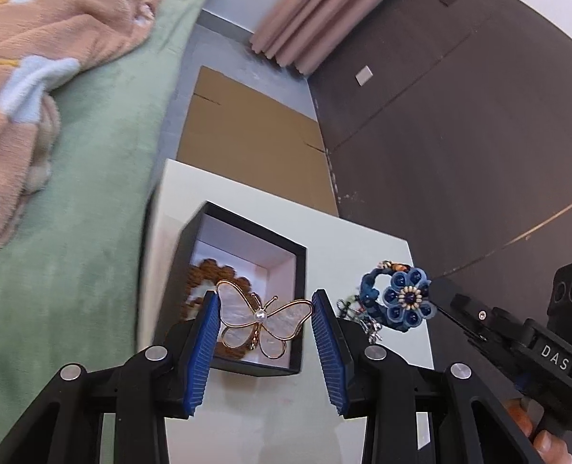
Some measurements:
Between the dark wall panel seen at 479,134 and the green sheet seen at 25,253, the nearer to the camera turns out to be the green sheet.
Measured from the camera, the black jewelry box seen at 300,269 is 0.27 m away.
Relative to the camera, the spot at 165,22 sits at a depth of 0.41 m.
